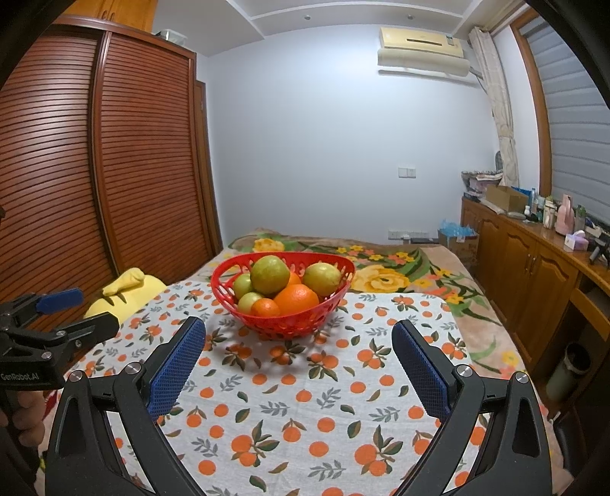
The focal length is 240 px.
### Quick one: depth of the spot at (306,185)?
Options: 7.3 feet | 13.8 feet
7.3 feet

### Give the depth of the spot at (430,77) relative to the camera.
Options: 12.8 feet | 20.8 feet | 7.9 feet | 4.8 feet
4.8 feet

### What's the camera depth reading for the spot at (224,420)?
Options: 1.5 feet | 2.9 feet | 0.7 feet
0.7 feet

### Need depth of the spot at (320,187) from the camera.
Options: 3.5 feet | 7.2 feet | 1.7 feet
7.2 feet

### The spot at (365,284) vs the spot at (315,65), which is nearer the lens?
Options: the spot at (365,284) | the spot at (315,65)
the spot at (365,284)

